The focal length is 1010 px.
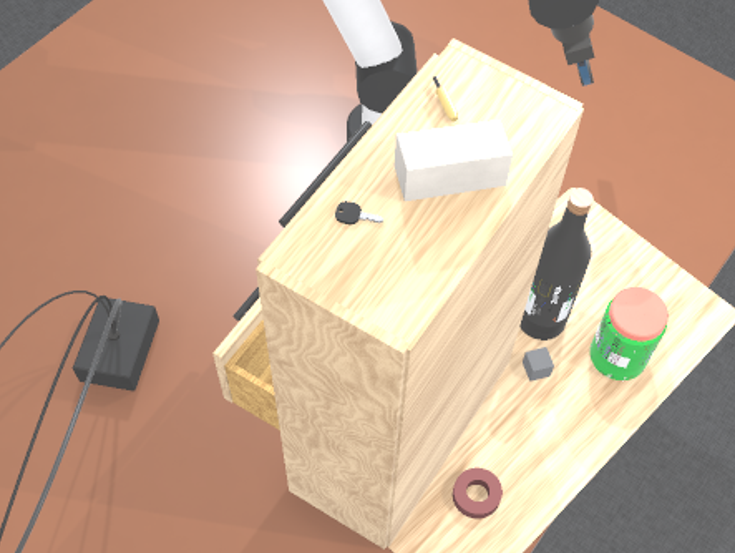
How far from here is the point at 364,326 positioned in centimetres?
86.8

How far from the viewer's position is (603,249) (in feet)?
5.186

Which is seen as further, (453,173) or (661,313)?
(661,313)

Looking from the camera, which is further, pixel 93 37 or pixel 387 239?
pixel 93 37

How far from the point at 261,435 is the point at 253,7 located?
2.713 ft

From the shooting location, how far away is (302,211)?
94.8 cm

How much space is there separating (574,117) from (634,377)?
0.574m

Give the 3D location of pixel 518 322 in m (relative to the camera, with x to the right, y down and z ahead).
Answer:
(0.204, 0.062, 1.349)

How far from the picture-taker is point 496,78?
1026 mm

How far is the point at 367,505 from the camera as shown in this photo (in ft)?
3.992

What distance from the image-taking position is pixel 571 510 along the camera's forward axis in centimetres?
231.6

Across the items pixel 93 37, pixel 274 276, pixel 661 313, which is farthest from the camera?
pixel 93 37

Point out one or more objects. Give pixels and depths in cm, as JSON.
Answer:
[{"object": "cube", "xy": [538, 364], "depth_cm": 143.1}, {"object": "jar", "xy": [629, 332], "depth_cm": 134.7}, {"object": "block", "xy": [452, 160], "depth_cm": 90.8}]

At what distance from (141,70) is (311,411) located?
89.3 cm

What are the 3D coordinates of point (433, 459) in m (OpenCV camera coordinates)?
(0.085, 0.235, 1.281)

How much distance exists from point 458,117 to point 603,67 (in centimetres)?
89.0

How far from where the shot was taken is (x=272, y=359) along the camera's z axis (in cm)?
103.4

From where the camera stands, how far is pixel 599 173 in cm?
166.6
